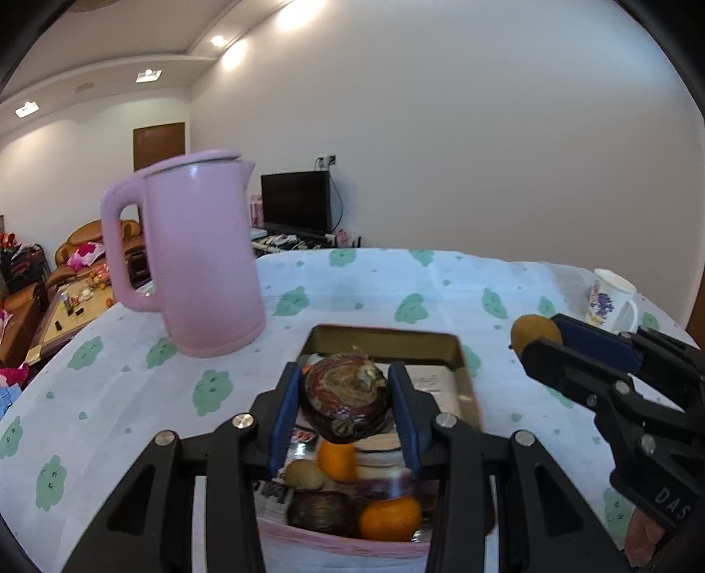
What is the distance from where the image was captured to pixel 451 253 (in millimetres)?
432

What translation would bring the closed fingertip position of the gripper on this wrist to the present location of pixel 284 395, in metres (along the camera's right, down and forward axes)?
(-0.022, -0.001, -0.039)

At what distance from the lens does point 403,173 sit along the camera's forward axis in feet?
4.63

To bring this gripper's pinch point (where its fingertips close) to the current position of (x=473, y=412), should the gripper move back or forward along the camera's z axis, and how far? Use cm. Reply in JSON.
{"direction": "forward", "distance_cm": 5.2}

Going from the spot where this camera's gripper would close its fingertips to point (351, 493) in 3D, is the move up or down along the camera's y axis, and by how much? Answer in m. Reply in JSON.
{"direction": "down", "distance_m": 0.098}

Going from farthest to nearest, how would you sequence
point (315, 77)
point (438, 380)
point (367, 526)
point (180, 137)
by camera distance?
point (180, 137) → point (315, 77) → point (438, 380) → point (367, 526)

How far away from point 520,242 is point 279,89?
7.139ft

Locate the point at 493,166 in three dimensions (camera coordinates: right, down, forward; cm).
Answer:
(74.2, -67.8, 107.5)

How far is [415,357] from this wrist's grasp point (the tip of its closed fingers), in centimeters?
15.7

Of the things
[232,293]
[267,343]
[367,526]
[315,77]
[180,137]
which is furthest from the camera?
[180,137]

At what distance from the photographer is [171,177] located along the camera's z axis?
204 mm

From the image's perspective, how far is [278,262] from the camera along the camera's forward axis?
0.42 metres

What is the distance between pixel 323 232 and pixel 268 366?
5.321 ft

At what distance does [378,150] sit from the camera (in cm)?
145.5

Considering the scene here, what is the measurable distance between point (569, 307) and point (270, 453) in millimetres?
541

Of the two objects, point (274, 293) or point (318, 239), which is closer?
point (274, 293)

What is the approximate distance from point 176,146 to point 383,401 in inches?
179.08

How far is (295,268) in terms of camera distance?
16.40 inches

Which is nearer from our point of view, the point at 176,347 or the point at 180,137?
the point at 176,347

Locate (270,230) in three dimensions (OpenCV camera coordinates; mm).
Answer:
(-636, -606, 2165)

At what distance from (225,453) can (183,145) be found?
4.58 metres

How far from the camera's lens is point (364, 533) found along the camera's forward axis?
0.11 m

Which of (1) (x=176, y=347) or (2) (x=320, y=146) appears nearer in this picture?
(1) (x=176, y=347)

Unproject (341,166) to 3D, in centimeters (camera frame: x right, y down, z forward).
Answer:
(-2.5, -91.8, 166.3)

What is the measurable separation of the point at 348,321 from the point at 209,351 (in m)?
0.18

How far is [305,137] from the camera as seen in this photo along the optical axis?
175.8cm

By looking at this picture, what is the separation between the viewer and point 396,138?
53.04 inches
